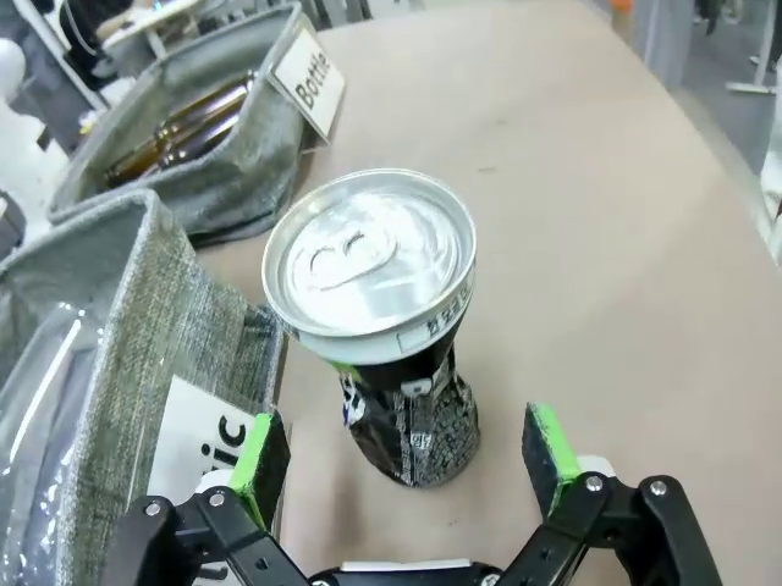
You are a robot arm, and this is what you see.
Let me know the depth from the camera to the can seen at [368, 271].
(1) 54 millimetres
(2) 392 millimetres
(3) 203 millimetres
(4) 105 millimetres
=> 4
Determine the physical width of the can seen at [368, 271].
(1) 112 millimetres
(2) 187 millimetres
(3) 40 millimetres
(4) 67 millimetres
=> 3
